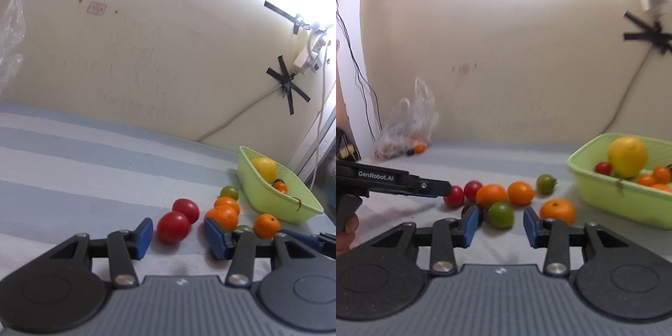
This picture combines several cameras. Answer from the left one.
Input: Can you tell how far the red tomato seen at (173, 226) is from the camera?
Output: about 16.7 centimeters
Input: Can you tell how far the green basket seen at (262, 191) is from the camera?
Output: about 27.6 centimeters
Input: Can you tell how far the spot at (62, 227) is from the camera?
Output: about 14.7 centimeters
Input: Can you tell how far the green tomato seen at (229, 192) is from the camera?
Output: about 26.9 centimeters
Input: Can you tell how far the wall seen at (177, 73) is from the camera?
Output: about 38.2 centimeters
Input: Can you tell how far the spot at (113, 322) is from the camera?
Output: about 3.9 centimeters
